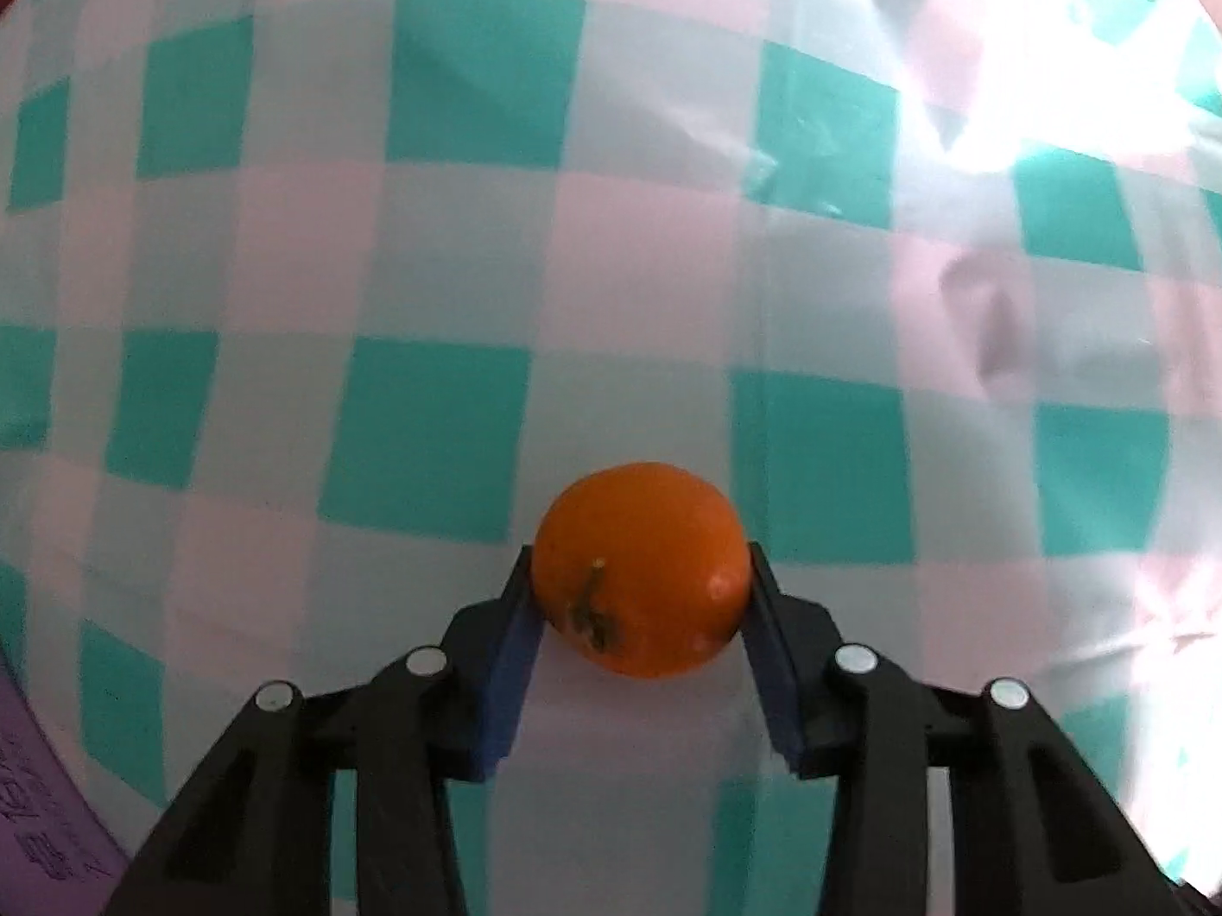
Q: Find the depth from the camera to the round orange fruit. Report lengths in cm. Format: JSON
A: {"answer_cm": 9.5}
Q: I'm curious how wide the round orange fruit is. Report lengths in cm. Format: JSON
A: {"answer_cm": 4.3}
